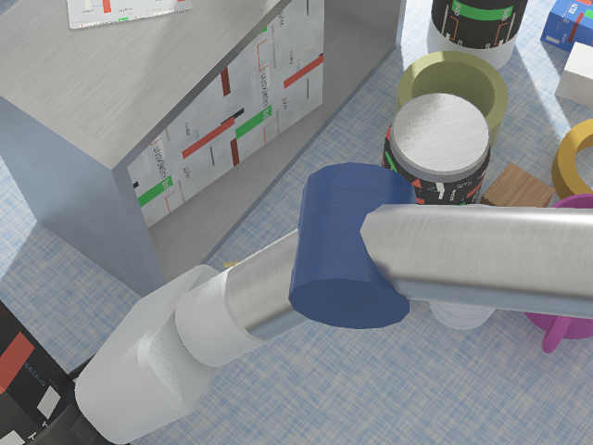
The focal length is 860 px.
Does the camera see the spot at pixel (101, 267) from a shorter distance than the spot at pixel (368, 310)?
no
Depth ordering question: the spot at pixel (544, 42) in front of the spot at pixel (405, 105) relative to the camera?
no
how far away is the spot at pixel (279, 147) from the camera in this shot
31.7 inches
Distance from camera: which is greater, the spot at pixel (281, 241) or the spot at pixel (212, 26)?
the spot at pixel (212, 26)
